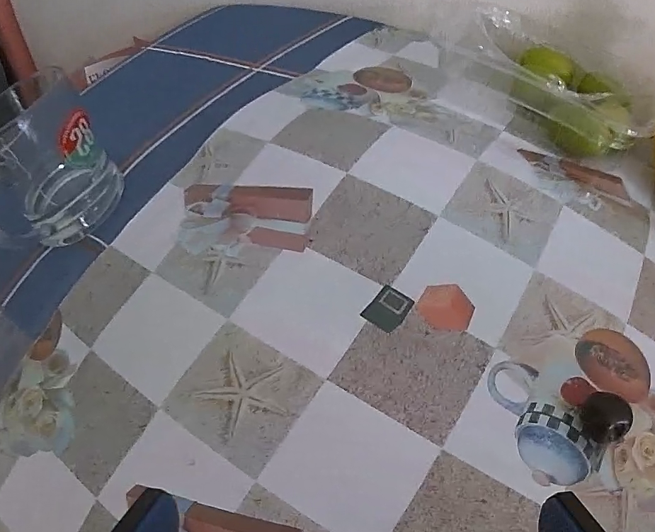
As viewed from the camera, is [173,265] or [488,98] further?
[488,98]

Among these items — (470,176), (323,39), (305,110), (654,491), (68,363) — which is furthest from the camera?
(323,39)

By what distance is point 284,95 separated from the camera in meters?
0.351

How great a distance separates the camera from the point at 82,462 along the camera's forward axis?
19.5cm

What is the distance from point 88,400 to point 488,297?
23.8 centimetres

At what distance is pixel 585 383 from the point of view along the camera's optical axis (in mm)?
200

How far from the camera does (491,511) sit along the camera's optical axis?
16.8 cm

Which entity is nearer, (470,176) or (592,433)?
(592,433)

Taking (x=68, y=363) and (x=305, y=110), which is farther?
(x=305, y=110)

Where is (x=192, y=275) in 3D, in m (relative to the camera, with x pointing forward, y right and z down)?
(0.258, -0.082, 0.003)

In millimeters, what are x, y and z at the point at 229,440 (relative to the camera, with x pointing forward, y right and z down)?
(198, -50, 84)

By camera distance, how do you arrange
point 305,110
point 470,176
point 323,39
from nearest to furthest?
point 470,176, point 305,110, point 323,39

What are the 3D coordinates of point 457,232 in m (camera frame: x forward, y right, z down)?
(0.258, 0.078, -0.022)

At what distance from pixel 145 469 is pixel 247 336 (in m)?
0.090

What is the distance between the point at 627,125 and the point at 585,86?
90mm

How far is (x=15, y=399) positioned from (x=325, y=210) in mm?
236

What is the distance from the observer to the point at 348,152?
0.300 meters

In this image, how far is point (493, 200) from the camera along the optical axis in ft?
0.889

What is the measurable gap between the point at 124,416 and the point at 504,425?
201mm

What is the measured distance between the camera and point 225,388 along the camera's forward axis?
0.214 m

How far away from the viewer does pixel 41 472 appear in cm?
19.2

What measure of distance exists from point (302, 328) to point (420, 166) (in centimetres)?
14.0

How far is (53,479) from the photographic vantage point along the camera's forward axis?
0.189 meters
